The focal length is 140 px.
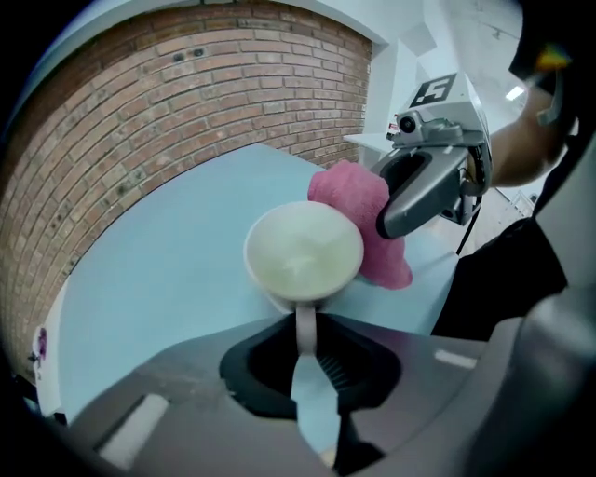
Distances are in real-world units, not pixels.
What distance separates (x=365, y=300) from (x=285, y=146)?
0.758 m

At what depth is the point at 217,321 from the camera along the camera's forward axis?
0.442 feet

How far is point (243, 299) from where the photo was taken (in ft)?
0.498

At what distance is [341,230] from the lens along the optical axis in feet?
0.359

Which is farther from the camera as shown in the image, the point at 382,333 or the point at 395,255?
the point at 395,255

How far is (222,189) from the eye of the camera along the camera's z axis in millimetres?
307

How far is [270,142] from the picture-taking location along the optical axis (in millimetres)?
578

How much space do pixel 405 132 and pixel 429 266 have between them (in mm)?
183

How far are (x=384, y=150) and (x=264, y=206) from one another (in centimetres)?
58.4

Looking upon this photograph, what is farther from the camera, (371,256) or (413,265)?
(413,265)

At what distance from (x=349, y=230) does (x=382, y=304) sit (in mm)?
106

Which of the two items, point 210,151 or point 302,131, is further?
point 302,131

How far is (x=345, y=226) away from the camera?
108 millimetres

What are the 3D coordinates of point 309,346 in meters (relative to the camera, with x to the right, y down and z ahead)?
(0.006, 0.078, 0.092)

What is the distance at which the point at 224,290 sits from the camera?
0.522 ft

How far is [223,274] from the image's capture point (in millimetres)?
172

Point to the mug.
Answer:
(303, 253)

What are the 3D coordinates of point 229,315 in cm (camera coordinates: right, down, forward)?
(-8.2, 8.3, 14.0)
